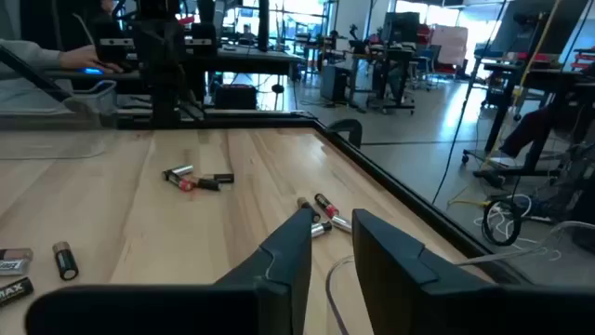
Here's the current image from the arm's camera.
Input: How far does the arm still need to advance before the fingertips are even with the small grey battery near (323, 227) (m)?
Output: 0.232 metres
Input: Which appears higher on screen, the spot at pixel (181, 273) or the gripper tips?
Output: the gripper tips
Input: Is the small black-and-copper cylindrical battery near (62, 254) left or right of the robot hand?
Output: left
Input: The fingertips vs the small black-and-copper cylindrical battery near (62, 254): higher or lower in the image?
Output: higher
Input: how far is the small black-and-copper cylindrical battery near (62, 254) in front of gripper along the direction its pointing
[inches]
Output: 5.8 inches
